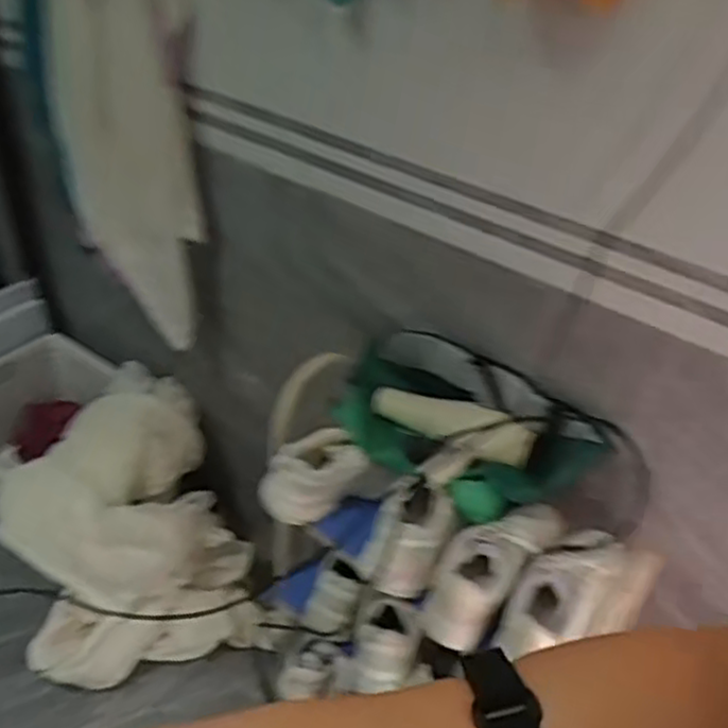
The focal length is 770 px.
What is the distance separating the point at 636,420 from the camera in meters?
1.018

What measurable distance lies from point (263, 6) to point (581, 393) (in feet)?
2.193

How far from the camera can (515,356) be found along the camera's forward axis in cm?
108.0

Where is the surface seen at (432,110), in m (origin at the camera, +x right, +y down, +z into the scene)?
(0.096, -0.356, 1.081)

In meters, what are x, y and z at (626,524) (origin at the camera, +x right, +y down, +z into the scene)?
(0.371, 0.227, 1.084)

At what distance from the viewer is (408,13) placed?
91.1 centimetres

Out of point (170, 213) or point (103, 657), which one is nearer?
point (170, 213)

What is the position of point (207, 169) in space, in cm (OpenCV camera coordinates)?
(-25.0, -31.1, 122.7)

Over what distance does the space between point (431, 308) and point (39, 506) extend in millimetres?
793

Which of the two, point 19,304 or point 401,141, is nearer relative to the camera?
point 401,141

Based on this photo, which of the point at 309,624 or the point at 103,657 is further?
the point at 103,657

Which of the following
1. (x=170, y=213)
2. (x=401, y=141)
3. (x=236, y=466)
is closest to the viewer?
(x=401, y=141)

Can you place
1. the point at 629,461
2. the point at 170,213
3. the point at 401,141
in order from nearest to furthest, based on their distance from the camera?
the point at 629,461 < the point at 401,141 < the point at 170,213

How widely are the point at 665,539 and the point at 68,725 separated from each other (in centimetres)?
111.7

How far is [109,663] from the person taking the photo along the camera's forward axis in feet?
4.853

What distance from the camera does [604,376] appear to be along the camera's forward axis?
101.4 cm

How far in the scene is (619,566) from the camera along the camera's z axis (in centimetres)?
98.5

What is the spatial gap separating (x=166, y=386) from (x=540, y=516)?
0.855m

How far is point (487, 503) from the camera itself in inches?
40.51

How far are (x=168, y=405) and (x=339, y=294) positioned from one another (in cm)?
54.3

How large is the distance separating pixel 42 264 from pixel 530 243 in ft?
3.755

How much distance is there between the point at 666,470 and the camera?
40.47 inches

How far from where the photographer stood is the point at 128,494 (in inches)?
58.80
